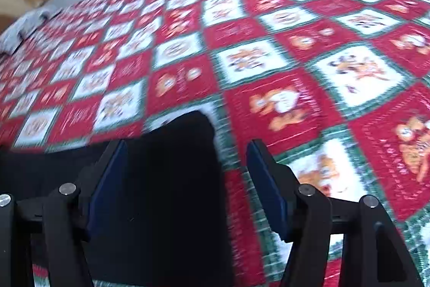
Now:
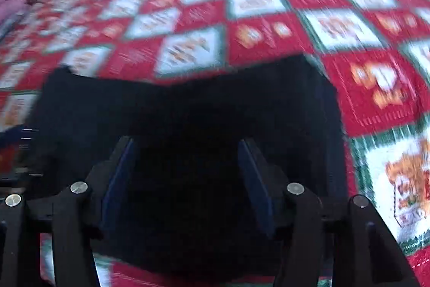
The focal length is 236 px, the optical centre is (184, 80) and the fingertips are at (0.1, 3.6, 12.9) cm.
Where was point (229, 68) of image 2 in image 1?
[145, 119]
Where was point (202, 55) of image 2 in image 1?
[127, 109]
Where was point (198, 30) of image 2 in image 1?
[127, 85]
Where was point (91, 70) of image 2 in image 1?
[41, 134]
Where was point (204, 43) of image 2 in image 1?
[130, 96]
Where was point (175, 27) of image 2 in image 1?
[109, 84]
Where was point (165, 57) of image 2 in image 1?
[99, 115]
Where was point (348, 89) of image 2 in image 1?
[244, 120]
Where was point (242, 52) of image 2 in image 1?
[157, 101]
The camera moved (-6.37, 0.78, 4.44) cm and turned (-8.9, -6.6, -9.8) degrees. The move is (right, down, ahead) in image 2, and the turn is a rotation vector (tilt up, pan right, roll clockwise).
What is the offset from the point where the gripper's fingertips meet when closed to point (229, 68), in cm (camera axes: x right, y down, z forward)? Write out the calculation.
Match in image 1: (145, 119)
Lens distortion: small
With the camera's turn undone = (145, 119) rotated by (8.9, 6.6, 9.8) degrees = (170, 77)
Parallax in x = 170 − 229 = -59 px
Pixels from centre = 170 − 184 = -14 px
Depth = (focal length × move right − pixels from centre × move ahead) ÷ parallax = (236 × (-6.37) − (-14) × 4.44) ÷ (-59) = (-1503.32 − (-62.16)) ÷ (-59) = -1441.16 ÷ (-59) = 24.4 cm
Right of the camera = (x − centre x) × depth ÷ focal length = (229 − 184) × 24.4 ÷ 236 = 4.7 cm
Down from the camera = (y − centre y) × depth ÷ focal length = (68 − 80) × 24.4 ÷ 236 = -1.2 cm
Offset = (right, down, depth) − fingertips = (4.7, -1.2, 24.4) − (0.1, 3.6, 12.9) = (4.6, -4.8, 11.5) cm
Is that point where the fingertips would close? no
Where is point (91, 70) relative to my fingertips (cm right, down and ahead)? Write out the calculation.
Match in image 1: (41, 134)
Lens distortion: too large to triangulate
Estimated depth ≈ 31.2 cm
Right of the camera ≈ -13.0 cm
Down from the camera ≈ -1.3 cm
Offset = (right, down, depth) − fingertips = (-13.0, -1.3, 31.2) − (0.1, 3.6, 12.9) = (-13.1, -4.9, 18.3) cm
Is that point where the fingertips would close? no
